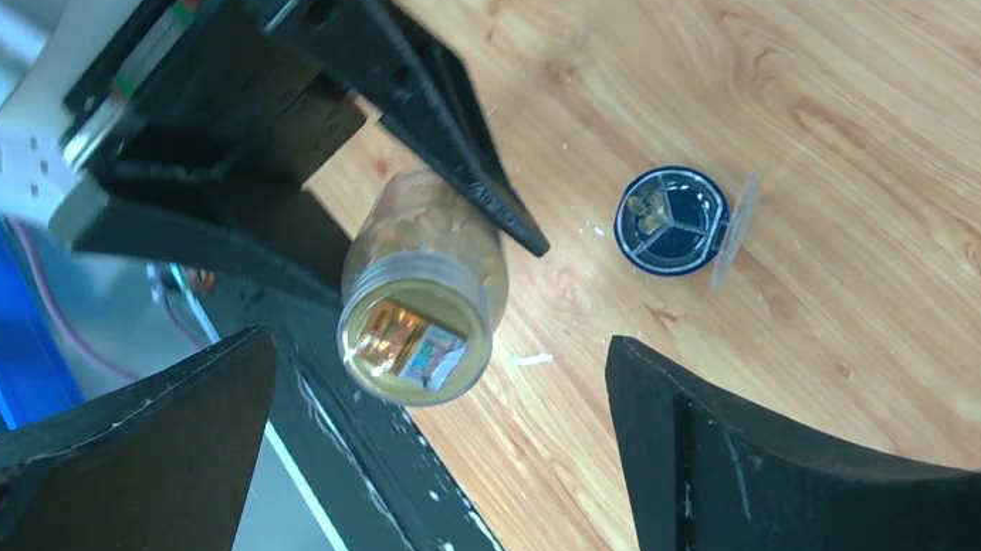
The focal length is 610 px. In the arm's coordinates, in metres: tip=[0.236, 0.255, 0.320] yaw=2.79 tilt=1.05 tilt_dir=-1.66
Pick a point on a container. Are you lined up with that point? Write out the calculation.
Container: at (425, 267)
Where the gripper would land if lowered straight down: (445, 344)
Error right in the picture ≈ -0.004 m
Error up in the picture ≈ 0.019 m
Picture right, in the arm's axes = (cos(yaw), sin(yaw)) = (cos(2.79), sin(2.79)) = (-0.939, 0.344)
Picture up, in the arm's axes = (-sin(yaw), cos(yaw)) = (-0.344, -0.939)
Move = error right × picture right + error up × picture up = -0.004 × (-0.939, 0.344) + 0.019 × (-0.344, -0.939) = (-0.003, -0.019) m
Goal = tip + move = (0.236, 0.255) + (-0.003, -0.019) = (0.233, 0.236) m
Length of the move = √((-0.003)² + (-0.019)²) = 0.019 m
Lined up (within 0.02 m)? 0.019 < 0.02, so yes
